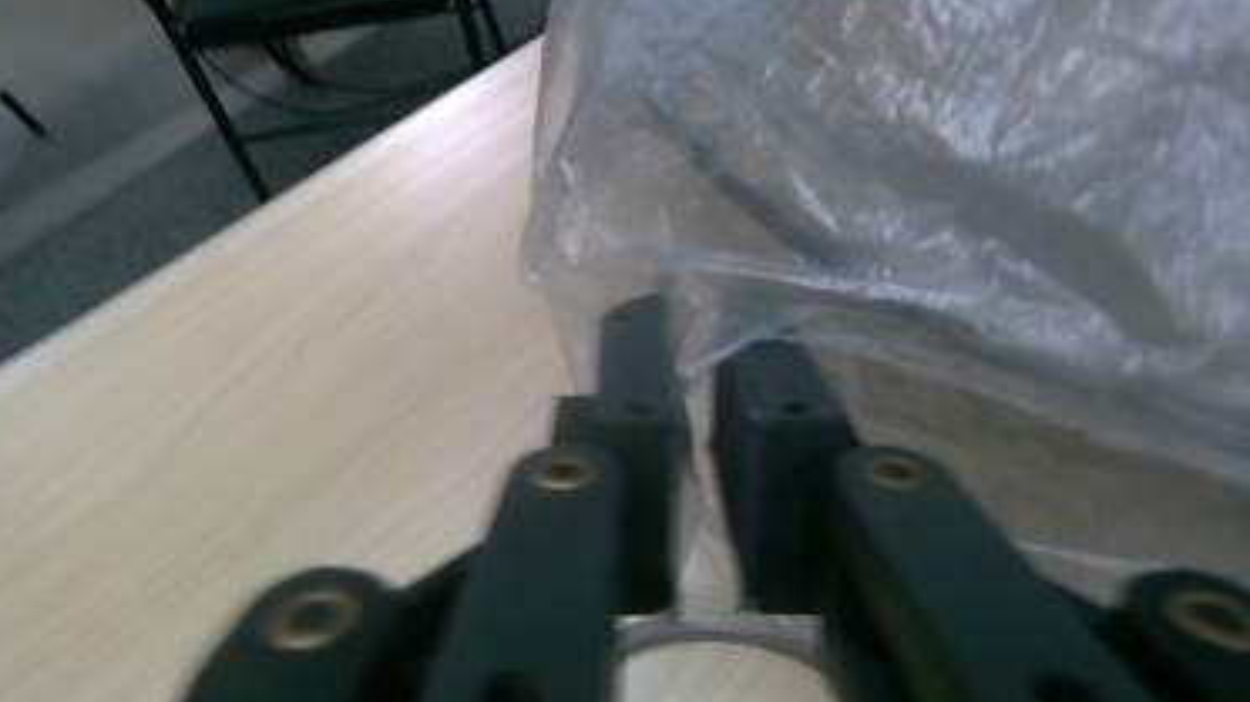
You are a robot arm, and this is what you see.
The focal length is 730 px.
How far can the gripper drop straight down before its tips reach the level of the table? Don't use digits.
Twenty-three centimetres

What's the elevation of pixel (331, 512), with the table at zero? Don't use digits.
Zero centimetres

